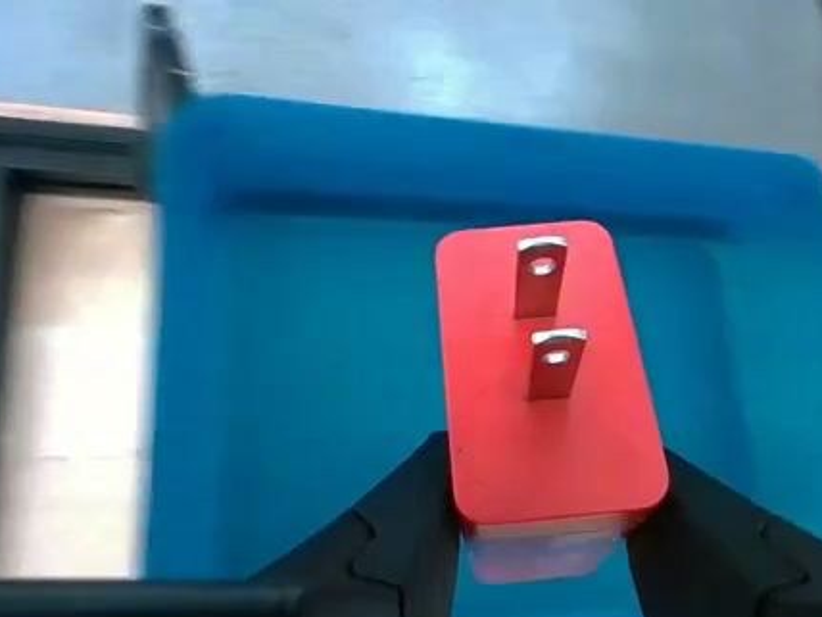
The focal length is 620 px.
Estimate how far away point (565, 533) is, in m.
0.088
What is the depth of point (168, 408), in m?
0.184
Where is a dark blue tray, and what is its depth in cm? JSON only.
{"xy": [285, 387], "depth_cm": 24.3}
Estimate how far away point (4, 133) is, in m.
0.228
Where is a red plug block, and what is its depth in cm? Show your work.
Location: (550, 375)
Opposite edges: (448, 409), (647, 392)
Apparent size = sqrt((647 - 448)^2 + (409 - 392)^2) = 200 px
Actual size: about 2.8 cm
Distance from the camera = focal length * actual size / apparent size = 620 * 2.8 / 200 = 8.7 cm
